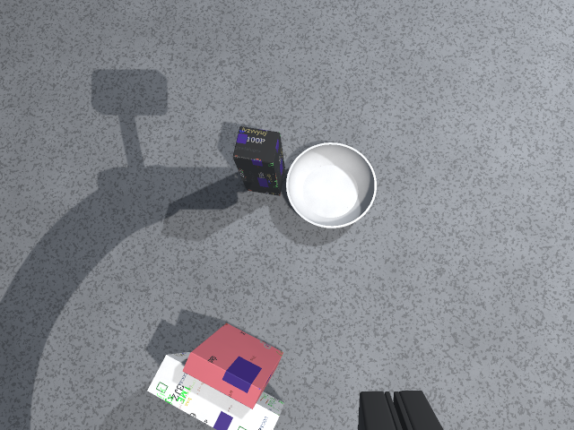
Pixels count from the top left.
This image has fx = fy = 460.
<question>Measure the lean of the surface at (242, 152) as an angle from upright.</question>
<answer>about 89 deg</answer>
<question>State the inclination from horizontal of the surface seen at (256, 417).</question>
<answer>about 0 deg</answer>
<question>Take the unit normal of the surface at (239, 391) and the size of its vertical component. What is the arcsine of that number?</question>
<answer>about 72 deg</answer>
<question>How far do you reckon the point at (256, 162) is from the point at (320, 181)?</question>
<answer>about 12 cm</answer>
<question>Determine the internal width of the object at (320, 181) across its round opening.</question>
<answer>about 10 cm</answer>
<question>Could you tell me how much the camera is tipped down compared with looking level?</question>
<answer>about 75 deg</answer>
